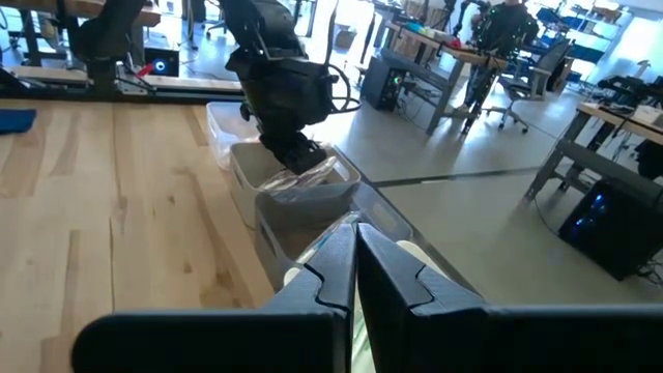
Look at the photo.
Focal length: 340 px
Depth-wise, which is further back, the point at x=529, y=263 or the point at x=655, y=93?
the point at x=655, y=93
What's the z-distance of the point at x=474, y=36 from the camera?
around 345 centimetres
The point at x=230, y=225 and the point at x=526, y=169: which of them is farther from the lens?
the point at x=526, y=169
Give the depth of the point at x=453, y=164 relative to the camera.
around 304 centimetres
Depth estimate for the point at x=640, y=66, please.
around 461 centimetres
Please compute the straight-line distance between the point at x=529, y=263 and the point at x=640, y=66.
around 450 centimetres
